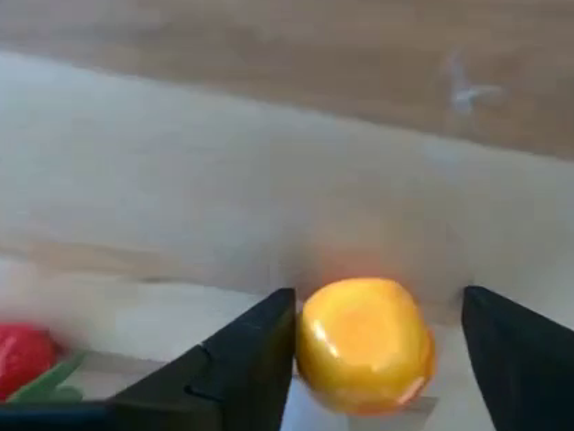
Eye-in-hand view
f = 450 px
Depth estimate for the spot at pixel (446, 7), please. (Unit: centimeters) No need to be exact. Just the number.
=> 7
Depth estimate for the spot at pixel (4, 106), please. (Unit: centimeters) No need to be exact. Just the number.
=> 10
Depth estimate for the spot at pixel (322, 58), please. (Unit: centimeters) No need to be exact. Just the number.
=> 8
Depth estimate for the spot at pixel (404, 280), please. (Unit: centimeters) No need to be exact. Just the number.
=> 11
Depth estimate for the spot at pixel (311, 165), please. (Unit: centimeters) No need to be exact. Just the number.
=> 9
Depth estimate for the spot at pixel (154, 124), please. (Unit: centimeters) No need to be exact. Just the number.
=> 9
